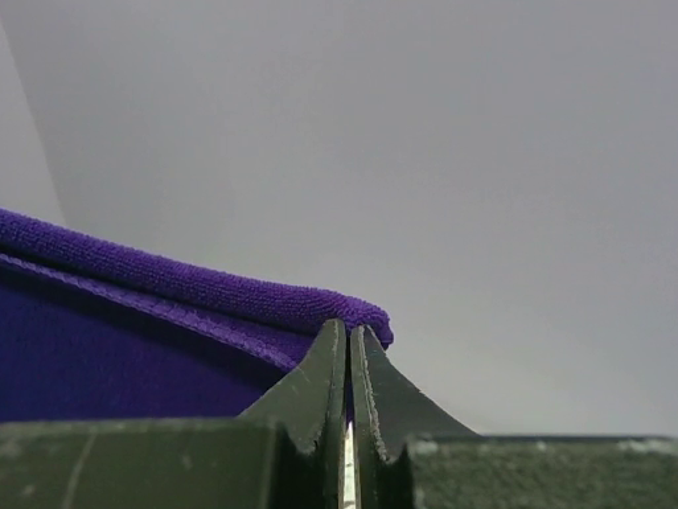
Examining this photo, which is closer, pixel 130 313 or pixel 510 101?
pixel 130 313

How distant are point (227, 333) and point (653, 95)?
51.3cm

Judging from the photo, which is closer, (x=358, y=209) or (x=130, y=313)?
(x=130, y=313)

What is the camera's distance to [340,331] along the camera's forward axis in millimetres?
134

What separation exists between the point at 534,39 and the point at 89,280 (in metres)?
0.492

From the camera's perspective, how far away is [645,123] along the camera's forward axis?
1.681ft

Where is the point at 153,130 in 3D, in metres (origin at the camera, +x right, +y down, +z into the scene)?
(-0.266, -0.179, 0.760)

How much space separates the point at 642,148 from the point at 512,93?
0.477ft

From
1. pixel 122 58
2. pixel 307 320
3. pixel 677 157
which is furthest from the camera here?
pixel 122 58

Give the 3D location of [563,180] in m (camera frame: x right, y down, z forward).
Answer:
(0.250, -0.082, 0.571)

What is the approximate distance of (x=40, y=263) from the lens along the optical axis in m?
0.174

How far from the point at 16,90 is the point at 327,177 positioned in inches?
20.73

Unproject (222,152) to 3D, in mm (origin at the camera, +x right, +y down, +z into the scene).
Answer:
(-162, -141, 733)

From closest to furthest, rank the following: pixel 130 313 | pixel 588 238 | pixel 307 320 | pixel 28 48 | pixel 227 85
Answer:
pixel 307 320, pixel 130 313, pixel 588 238, pixel 227 85, pixel 28 48

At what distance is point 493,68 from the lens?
0.540m

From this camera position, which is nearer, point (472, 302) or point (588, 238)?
point (588, 238)

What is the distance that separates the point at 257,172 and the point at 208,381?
0.578 metres

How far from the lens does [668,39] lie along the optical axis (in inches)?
18.54

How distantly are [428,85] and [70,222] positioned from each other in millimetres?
701

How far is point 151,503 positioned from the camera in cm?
3.1

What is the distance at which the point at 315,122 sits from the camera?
2.136 feet

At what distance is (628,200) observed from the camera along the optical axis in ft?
1.825

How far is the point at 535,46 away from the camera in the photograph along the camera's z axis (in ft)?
1.691
